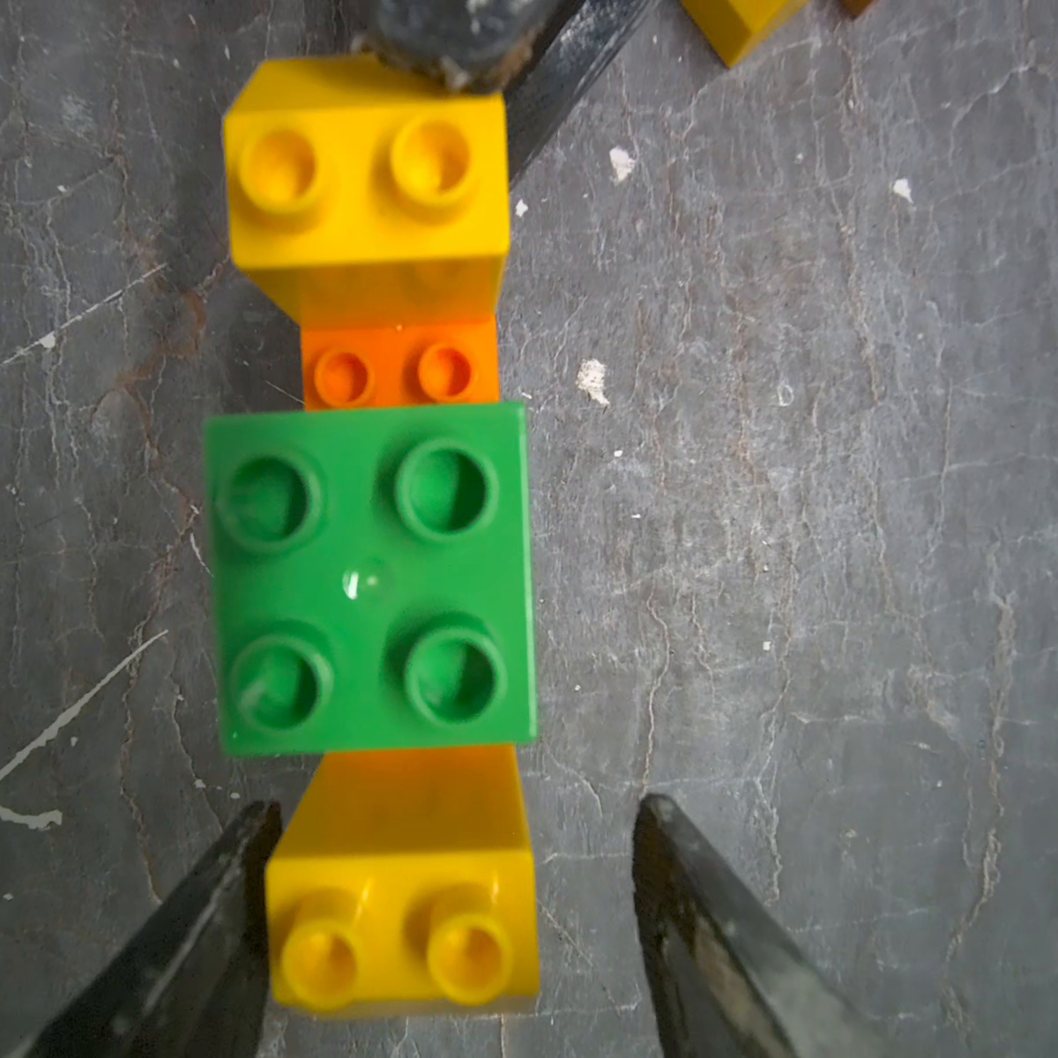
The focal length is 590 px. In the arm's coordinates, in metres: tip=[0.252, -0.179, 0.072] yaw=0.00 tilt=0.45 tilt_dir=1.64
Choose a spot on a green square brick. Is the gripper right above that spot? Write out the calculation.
Green square brick: at (373, 597)
Spot straight below the gripper: (455, 840)
Error right in the image ~ -0.008 m
Error up in the image ~ 0.042 m
Image right, in the arm's axes = (cos(yaw), sin(yaw)) = (cos(0.00), sin(0.00)) = (1.000, 0.000)
Image up, in the arm's axes = (-sin(yaw), cos(yaw)) = (0.000, 1.000)
Move = error right * image right + error up * image up = -0.008 * (1.000, 0.000) + 0.042 * (0.000, 1.000) = (-0.008, 0.042) m
Goal = tip + move = (0.252, -0.179) + (-0.008, 0.042) = (0.244, -0.137) m
Distance to move = sqrt((-0.008)**2 + 0.042**2) = 0.043 m
Lined up (within 0.02 m)? 0.043 >= 0.02, so no
